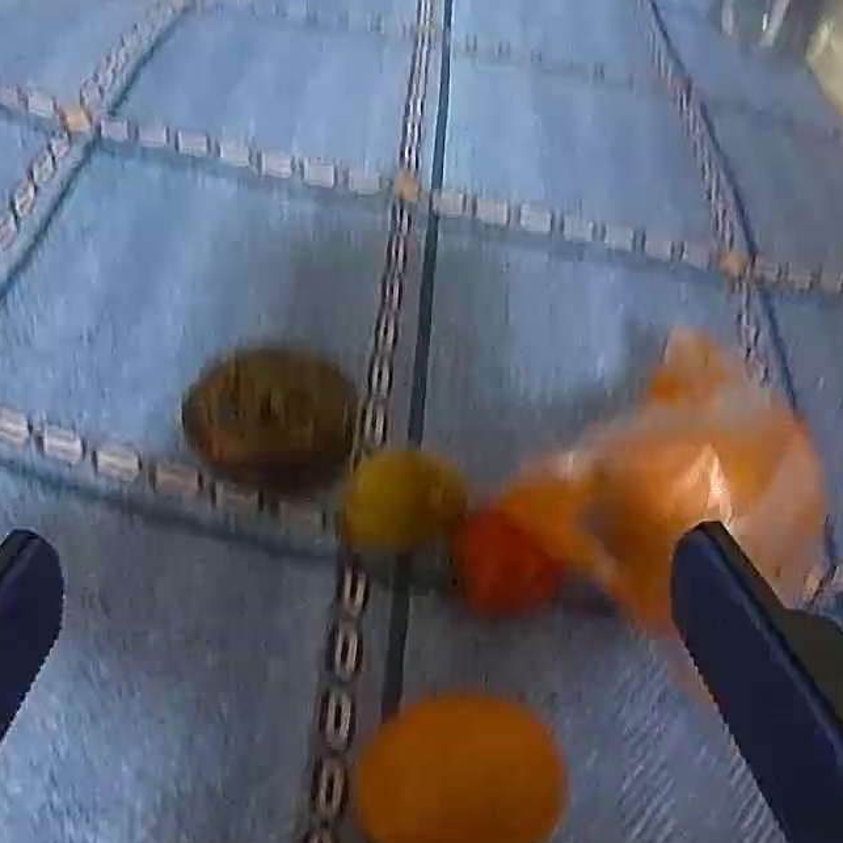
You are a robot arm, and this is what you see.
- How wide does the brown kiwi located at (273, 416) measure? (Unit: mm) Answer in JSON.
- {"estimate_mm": 43}
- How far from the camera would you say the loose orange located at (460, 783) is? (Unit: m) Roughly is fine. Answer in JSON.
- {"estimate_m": 0.12}
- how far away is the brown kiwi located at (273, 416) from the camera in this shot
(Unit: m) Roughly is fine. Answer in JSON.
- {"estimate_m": 0.19}
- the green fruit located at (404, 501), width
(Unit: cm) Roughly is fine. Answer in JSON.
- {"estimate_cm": 3}
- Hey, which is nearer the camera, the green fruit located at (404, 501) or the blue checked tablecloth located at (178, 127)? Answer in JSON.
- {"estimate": "green fruit"}
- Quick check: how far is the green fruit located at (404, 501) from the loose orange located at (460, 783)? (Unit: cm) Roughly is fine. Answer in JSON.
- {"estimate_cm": 7}
